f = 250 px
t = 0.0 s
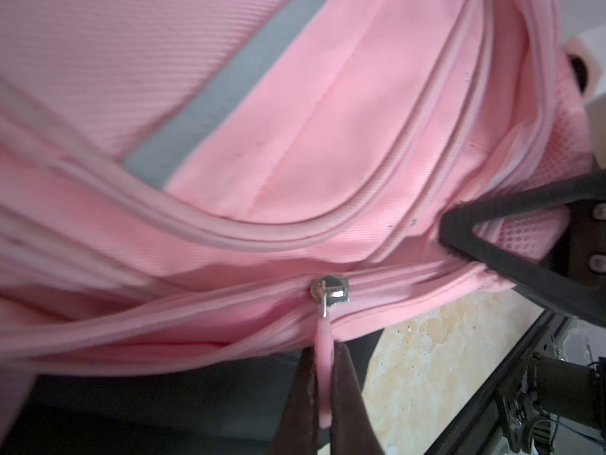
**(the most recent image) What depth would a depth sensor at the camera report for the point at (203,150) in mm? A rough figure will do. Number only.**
71

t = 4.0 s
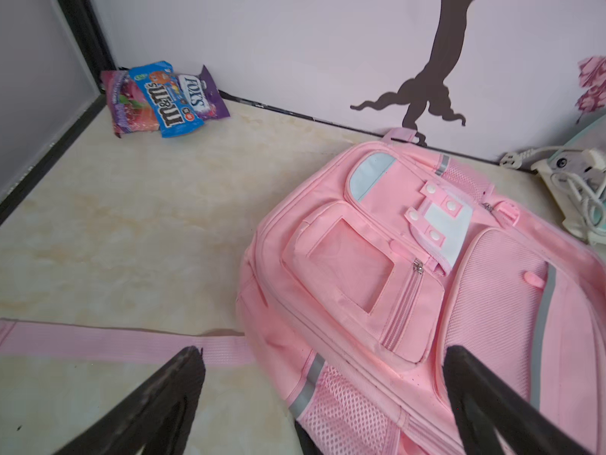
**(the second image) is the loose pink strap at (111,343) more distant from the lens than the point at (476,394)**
yes

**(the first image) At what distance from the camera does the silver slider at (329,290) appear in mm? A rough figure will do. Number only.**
87

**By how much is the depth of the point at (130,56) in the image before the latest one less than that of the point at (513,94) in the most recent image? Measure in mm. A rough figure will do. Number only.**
400

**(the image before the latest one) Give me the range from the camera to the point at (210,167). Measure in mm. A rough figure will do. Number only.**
72

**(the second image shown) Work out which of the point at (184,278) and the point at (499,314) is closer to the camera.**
point at (499,314)

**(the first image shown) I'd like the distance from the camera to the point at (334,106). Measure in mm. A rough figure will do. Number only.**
89

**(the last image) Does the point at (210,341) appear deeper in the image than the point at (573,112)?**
no

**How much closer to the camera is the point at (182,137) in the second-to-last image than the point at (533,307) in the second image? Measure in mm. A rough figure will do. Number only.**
191

